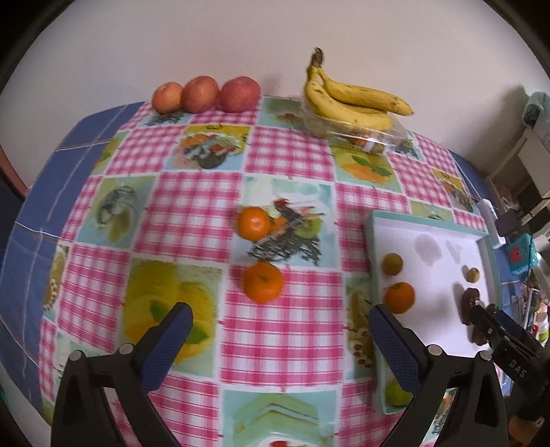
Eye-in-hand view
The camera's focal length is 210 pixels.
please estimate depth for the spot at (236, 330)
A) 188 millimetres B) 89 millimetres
A) 188 millimetres
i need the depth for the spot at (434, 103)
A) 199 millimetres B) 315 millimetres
B) 315 millimetres
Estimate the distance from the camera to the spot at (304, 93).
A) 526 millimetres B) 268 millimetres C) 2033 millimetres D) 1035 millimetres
B) 268 millimetres
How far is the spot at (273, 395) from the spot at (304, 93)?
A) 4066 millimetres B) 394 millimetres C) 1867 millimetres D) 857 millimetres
B) 394 millimetres
